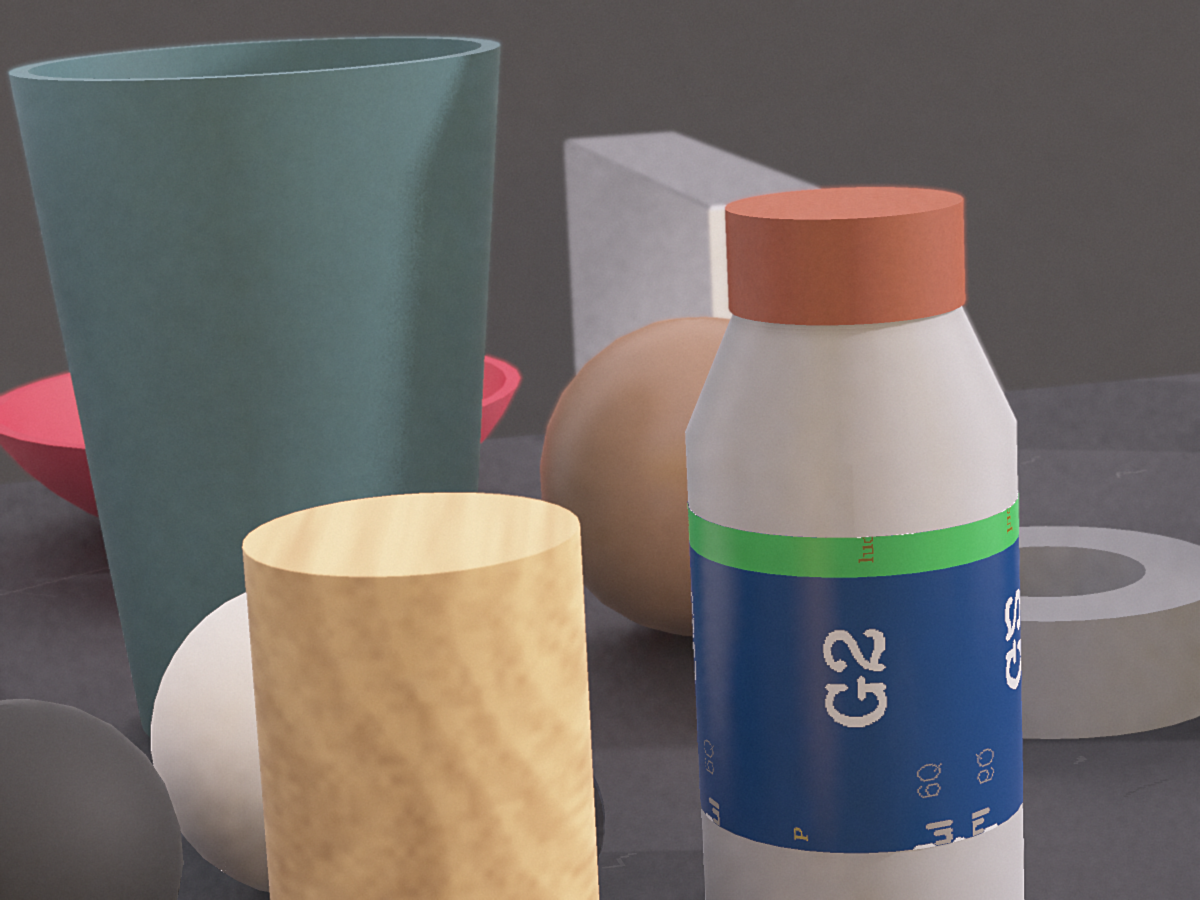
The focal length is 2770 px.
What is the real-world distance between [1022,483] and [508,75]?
11.221 ft

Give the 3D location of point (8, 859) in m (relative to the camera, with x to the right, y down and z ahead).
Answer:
(-0.069, 0.048, 0.323)

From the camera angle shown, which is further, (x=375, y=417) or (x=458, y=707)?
(x=375, y=417)

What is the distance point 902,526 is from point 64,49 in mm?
3676

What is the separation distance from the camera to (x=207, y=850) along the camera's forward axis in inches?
14.51

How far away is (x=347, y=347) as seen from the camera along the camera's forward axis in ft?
1.379

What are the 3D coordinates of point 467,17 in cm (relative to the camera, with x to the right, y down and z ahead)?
(-18.9, -61.6, 394.2)

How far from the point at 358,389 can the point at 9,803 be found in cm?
11.5

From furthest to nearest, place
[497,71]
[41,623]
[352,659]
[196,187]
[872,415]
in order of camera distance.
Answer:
[41,623]
[497,71]
[196,187]
[872,415]
[352,659]

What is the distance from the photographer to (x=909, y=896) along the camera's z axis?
1.136ft

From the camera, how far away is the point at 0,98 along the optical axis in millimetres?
3884

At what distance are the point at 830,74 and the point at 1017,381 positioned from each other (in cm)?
54.7

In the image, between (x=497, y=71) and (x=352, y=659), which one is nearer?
(x=352, y=659)

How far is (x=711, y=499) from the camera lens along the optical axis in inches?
13.62

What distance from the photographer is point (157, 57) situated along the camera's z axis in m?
0.471

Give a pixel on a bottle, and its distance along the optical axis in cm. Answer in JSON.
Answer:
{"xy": [855, 563], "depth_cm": 33.7}

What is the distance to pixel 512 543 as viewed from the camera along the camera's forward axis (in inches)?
10.37

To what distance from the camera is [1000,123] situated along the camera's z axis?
4.071 meters
